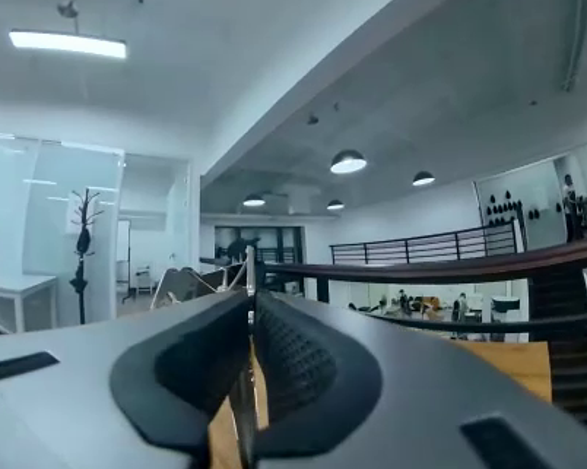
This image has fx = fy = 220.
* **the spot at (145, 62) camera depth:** 212 cm.
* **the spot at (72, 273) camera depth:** 198 cm.
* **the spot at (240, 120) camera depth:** 209 cm.
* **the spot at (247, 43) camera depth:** 200 cm.
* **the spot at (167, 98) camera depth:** 268 cm.
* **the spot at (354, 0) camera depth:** 88 cm.
